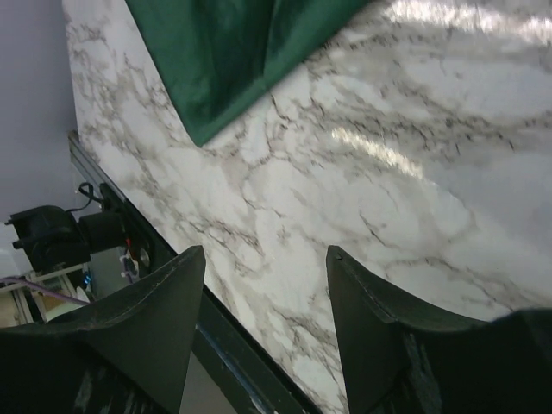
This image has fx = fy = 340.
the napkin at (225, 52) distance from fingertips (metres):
0.196
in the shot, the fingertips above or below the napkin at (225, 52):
below
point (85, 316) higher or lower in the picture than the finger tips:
lower
